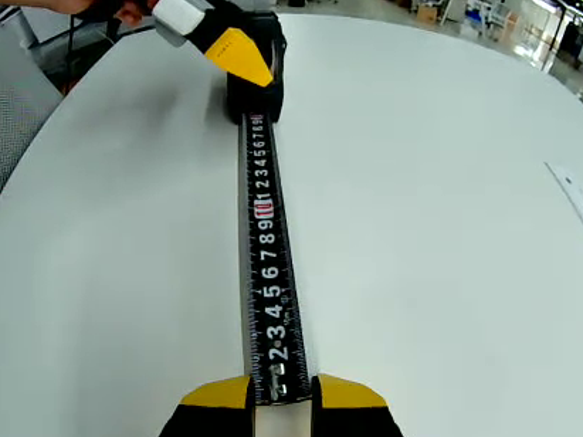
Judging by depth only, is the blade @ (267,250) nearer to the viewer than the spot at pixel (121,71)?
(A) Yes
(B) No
A
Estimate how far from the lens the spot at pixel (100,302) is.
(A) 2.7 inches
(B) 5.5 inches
B
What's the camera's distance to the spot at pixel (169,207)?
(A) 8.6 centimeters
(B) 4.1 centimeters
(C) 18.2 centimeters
C
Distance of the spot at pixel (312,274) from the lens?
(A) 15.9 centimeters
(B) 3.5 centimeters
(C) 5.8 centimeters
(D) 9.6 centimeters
A
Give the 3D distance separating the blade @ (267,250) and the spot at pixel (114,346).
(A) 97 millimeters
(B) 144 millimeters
A
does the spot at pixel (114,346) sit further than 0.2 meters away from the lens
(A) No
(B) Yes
A
